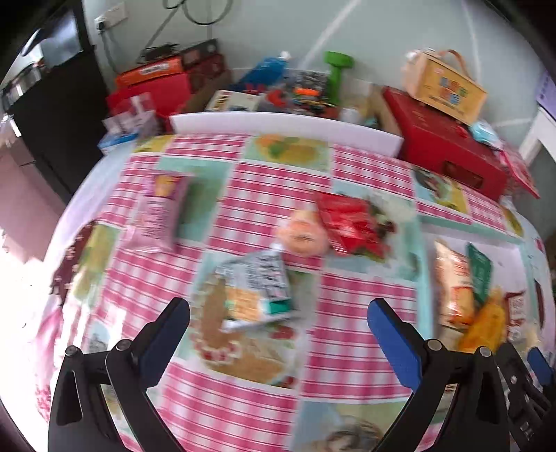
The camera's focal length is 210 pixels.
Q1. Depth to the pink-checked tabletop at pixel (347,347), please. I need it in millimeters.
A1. Roughly 173 mm from the viewpoint.

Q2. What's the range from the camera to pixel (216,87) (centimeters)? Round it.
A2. Estimated at 43 cm.

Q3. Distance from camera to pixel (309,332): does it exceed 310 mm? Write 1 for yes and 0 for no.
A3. 0

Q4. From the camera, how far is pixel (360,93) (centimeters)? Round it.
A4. Depth: 45 cm.

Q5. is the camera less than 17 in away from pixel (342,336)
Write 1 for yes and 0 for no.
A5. 1

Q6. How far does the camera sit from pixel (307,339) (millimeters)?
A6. Depth: 177 mm.

